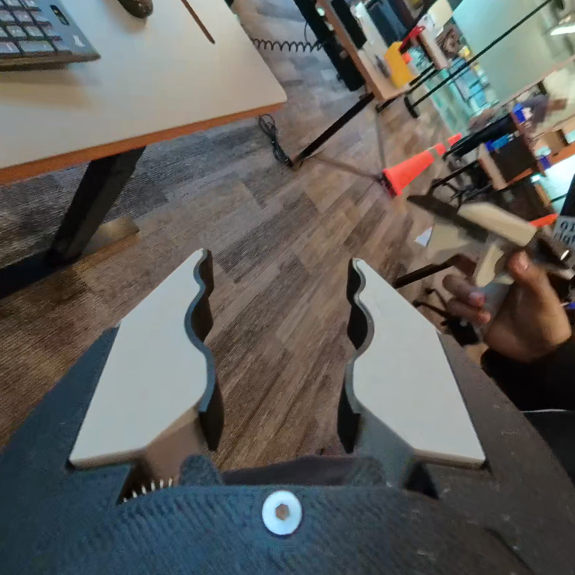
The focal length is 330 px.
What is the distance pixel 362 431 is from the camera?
71mm

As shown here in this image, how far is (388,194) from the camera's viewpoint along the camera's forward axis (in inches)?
127.54

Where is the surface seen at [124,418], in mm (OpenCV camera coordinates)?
(-34, 27, 68)

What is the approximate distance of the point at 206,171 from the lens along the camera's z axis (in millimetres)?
1646

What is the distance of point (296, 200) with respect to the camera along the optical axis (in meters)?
2.100

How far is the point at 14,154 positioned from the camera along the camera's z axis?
1.162 feet

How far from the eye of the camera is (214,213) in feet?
5.176

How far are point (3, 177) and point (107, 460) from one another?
426mm

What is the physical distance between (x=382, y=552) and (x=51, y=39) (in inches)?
22.69

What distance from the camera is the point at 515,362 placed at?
1.081ft

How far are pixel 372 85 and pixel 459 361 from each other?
192.6cm

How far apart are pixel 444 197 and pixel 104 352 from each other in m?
5.229

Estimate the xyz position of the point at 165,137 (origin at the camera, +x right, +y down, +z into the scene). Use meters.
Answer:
(-0.200, -0.247, 0.542)

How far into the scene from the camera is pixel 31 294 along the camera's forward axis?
96.3 centimetres

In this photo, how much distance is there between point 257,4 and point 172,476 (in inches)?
140.71

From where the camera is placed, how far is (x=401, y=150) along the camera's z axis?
13.350 ft

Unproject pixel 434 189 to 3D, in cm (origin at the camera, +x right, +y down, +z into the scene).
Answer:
(198.4, -131.6, 443.1)
